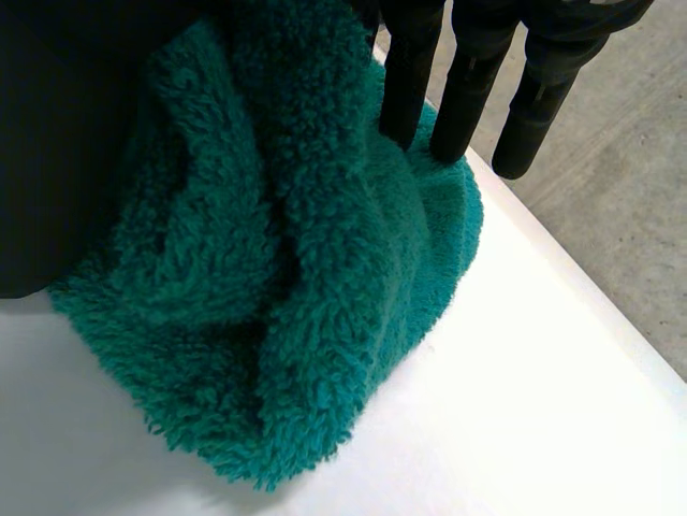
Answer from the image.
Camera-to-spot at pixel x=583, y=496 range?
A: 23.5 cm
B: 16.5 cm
B
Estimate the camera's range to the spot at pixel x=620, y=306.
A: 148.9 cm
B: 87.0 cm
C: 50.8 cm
C
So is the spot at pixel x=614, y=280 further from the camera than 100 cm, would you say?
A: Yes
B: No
B
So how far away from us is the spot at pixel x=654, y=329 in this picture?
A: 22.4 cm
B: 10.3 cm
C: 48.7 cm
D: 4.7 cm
C
